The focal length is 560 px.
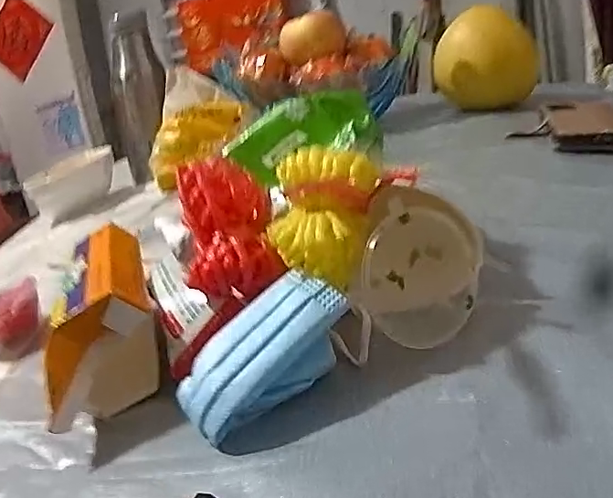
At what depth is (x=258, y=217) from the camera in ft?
0.81

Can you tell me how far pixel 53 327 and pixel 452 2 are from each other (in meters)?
2.38

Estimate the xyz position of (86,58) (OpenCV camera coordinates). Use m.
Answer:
(-1.096, -0.922, 2.460)

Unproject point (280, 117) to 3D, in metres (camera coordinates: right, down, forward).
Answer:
(-0.016, -0.068, 0.289)

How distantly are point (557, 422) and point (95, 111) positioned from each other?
2.70 meters

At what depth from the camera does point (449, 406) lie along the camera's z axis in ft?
0.63

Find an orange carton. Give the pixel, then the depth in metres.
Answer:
(104, 331), 0.229 metres

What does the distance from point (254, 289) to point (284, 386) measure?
4.4 centimetres

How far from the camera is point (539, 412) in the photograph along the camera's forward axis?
0.18 metres

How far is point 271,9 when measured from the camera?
214.6 centimetres

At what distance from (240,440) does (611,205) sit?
10.55 inches

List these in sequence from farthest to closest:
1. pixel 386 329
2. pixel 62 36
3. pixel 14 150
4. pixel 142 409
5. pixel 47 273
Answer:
pixel 14 150
pixel 62 36
pixel 47 273
pixel 142 409
pixel 386 329

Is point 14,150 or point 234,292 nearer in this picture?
point 234,292

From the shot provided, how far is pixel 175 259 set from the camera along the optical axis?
0.946ft

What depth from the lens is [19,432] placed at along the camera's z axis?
0.25 m

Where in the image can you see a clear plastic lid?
(419, 267)

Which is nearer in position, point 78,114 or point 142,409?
point 142,409

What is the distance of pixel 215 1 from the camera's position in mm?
2138

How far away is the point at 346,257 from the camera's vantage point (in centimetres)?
21.4

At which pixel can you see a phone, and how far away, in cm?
(593, 130), 42.5 cm
